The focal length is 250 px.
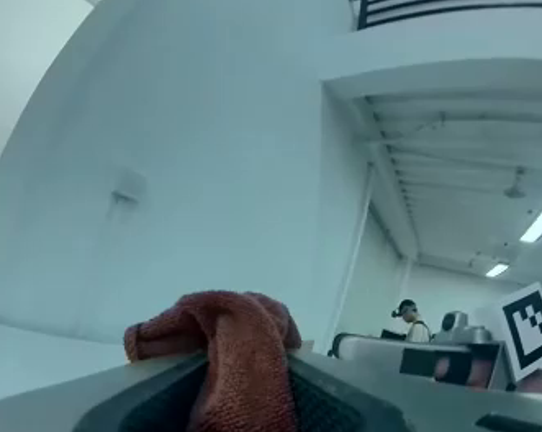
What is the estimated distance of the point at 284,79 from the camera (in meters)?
1.226

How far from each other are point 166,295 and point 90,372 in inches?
15.49

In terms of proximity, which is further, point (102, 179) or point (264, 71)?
point (264, 71)

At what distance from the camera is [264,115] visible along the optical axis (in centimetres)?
113.5

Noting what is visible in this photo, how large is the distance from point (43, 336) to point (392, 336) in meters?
4.267

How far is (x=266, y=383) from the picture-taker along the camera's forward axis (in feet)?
0.262

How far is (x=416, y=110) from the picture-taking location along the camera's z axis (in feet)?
5.703

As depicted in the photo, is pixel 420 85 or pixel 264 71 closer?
pixel 264 71

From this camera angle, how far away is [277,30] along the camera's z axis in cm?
115.9

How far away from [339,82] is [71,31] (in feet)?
4.707

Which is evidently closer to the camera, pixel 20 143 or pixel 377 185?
pixel 20 143

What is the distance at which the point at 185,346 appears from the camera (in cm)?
9.4

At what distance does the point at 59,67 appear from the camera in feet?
1.564

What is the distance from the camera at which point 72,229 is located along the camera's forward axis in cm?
56.7

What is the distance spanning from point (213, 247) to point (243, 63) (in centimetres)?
82.1

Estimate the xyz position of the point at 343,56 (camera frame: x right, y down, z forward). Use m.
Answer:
(0.482, -1.024, 1.446)

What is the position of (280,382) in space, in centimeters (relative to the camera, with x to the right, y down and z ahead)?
(0.5, 6.3, 8.2)

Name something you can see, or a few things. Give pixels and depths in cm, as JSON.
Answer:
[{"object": "cloth", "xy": [243, 382], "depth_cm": 7.9}, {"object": "table", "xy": [18, 354], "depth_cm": 34.2}]
